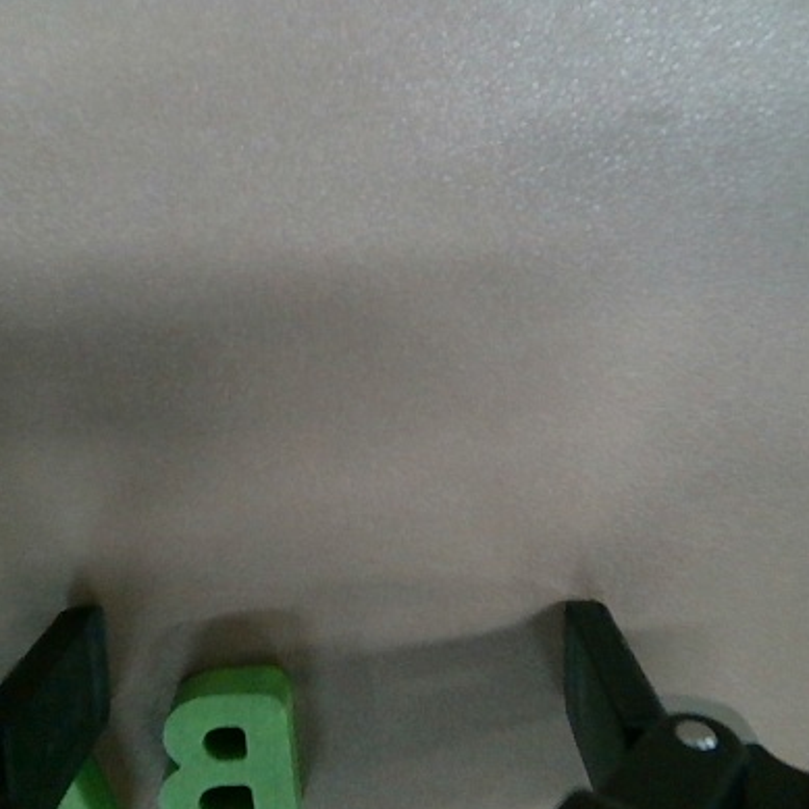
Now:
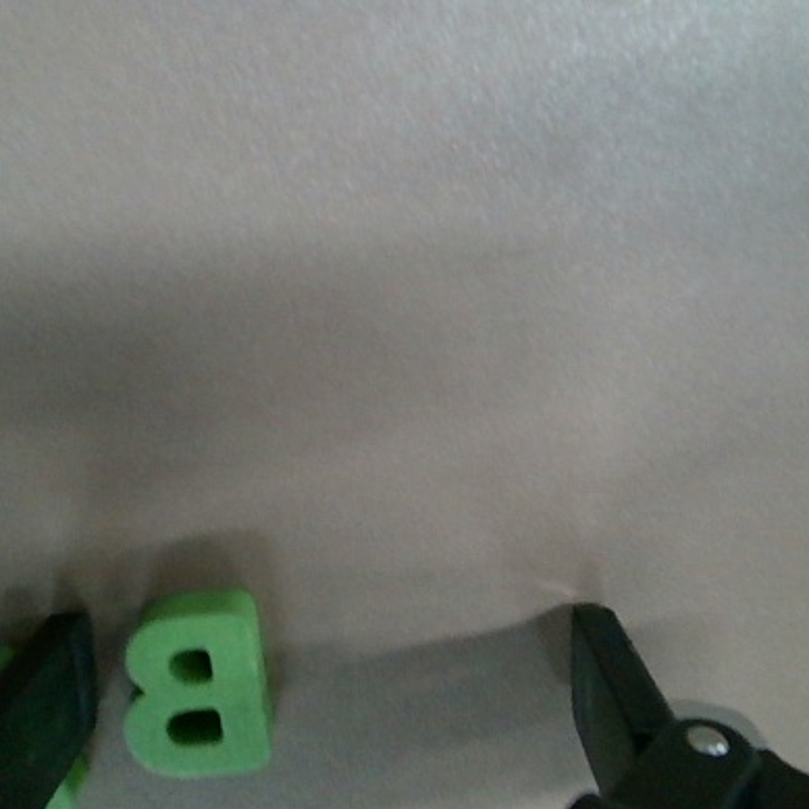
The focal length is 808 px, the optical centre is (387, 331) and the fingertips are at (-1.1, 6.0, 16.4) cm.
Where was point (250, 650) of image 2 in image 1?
[283, 728]
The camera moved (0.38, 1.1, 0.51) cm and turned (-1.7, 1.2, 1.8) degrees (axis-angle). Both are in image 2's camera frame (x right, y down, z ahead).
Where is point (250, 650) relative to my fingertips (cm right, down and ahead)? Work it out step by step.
Match in image 1: (283, 728)
Lens distortion: small
With the camera's turn undone = (283, 728) rotated by (1.7, -1.2, -1.8) degrees = (279, 703)
Shift in y = 703 - 650 = 53 px
Pixels from centre = 703 - 331 = 372 px
Depth = (focal length × move down - pixels from centre × move ahead) / shift = (808 × 1.1 - 372 × 0.51) / 53 = (888.8 - 189.72) / 53 = 699.08 / 53 = 13.2 cm
Right of the camera = (x - centre x) × depth / focal length = (250 - 387) × 13.2 / 808 = -2.2 cm
Down from the camera = (y - centre y) × depth / focal length = (650 - 331) × 13.2 / 808 = 5.2 cm
Offset = (right, down, depth) - fingertips = (-2.2, 5.2, 13.2) - (-1.1, 6.0, 16.4) = (-1.1, -0.8, -3.2) cm
Would closing now pinch that exact spot? maybe
